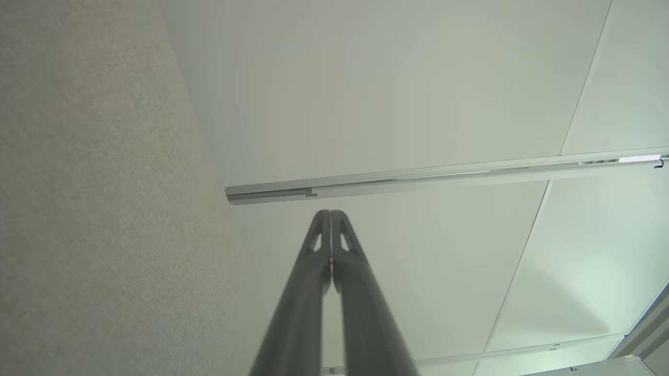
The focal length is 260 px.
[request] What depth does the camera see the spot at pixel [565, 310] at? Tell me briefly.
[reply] Roughly 1070 mm.
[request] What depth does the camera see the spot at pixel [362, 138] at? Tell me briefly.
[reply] Roughly 670 mm.
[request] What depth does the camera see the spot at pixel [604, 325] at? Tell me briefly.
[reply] Roughly 1133 mm.
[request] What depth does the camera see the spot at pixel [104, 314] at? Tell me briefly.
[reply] Roughly 162 mm.
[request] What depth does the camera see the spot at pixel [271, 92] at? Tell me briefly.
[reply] Roughly 600 mm.
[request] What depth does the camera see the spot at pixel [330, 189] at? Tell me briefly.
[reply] Roughly 747 mm.
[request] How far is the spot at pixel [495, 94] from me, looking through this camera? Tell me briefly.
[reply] About 616 mm from the camera.
